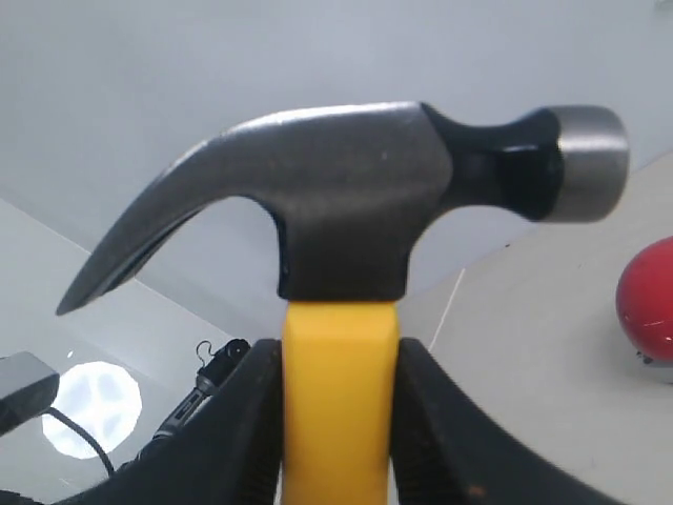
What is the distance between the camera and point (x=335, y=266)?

9.5cm

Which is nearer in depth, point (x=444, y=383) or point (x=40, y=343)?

point (x=444, y=383)

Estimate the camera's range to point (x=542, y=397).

49.5cm

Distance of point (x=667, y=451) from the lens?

33.9cm

